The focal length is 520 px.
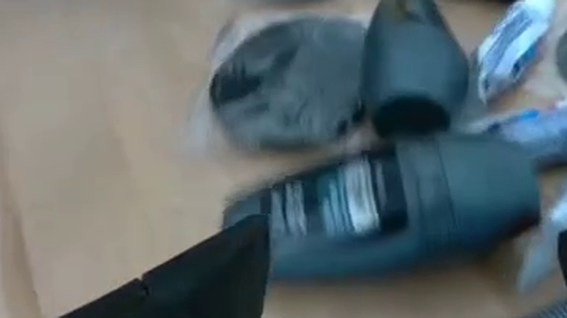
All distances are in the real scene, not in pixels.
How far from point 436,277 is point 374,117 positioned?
0.063 m

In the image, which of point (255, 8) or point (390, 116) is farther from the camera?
point (255, 8)

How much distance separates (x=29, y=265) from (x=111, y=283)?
0.115 feet

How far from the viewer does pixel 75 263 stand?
208 millimetres

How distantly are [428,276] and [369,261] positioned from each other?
0.109 ft

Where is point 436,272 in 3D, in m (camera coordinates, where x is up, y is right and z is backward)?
(-0.041, 0.054, -0.180)

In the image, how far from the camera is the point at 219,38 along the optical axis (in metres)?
0.286

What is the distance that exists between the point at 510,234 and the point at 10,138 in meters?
0.222

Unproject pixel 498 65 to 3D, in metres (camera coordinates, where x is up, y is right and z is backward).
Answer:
(0.041, 0.094, -0.216)

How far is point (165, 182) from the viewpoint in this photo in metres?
0.226

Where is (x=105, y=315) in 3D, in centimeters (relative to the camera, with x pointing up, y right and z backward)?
(-1.9, -2.2, -6.9)

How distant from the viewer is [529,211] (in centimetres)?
15.8

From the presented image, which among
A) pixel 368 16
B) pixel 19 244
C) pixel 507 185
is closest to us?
pixel 507 185

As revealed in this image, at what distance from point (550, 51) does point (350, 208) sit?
0.155 m

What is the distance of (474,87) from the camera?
8.56 inches

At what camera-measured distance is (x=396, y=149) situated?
0.547 feet

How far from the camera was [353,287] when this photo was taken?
182 mm

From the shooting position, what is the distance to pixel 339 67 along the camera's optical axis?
0.248m

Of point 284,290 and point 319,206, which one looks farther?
point 284,290

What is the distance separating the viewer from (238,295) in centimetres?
9.0

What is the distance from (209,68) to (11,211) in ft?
0.349

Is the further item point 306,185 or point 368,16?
point 368,16

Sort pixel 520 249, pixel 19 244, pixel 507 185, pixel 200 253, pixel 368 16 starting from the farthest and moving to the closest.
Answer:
pixel 368 16 → pixel 19 244 → pixel 520 249 → pixel 507 185 → pixel 200 253
